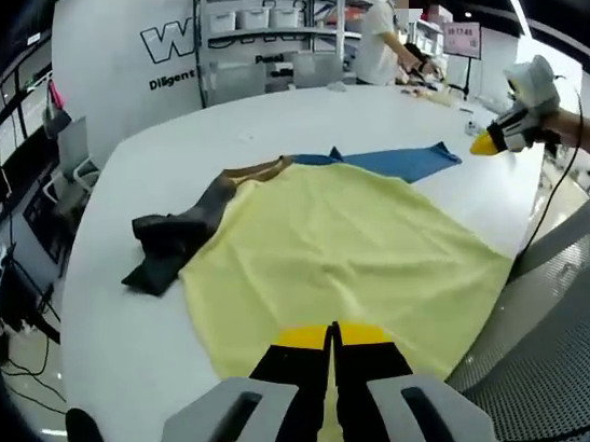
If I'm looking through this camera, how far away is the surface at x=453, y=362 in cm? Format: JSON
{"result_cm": 14.5}
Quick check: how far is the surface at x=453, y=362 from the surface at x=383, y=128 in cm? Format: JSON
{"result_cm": 60.1}
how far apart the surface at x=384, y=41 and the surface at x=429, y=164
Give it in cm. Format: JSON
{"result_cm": 125.7}
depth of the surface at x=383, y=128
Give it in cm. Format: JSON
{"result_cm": 58.1}
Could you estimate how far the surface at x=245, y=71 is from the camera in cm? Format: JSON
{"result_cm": 165.5}
